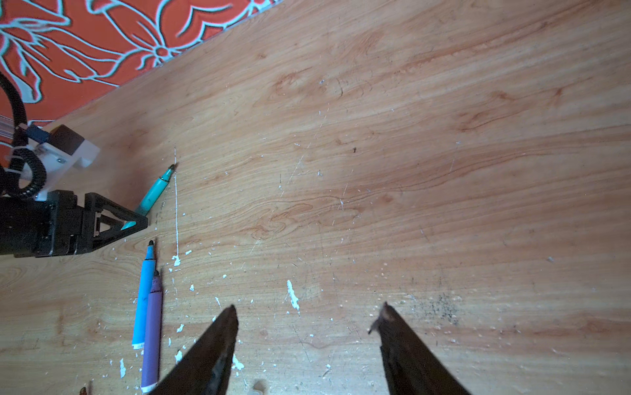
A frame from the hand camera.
<question>Does the gripper undershoot the purple pen at 154,303 with its fingertips when it advances 57mm in its pointing direction? Answer yes or no.</question>
<answer>yes</answer>
<question>with the green pen at 150,199 stationary, does the gripper need to move left to line up with it? Answer yes or no.</question>
<answer>yes</answer>
<question>Would the gripper be described as being to the right of the blue pen at 148,270? Answer yes or no.</question>
<answer>yes</answer>
<question>vertically in the picture, does the blue pen at 148,270 go down or up to reach the green pen at 150,199?</question>
<answer>up</answer>
<question>Which way in the image, up or down, should the robot move the purple pen at 154,303 to put it at the green pen at 150,199?</question>
<answer>up</answer>
<question>Is the purple pen at 154,303 to the left of the tool center point of the end effector? Answer yes or no.</question>
<answer>yes</answer>
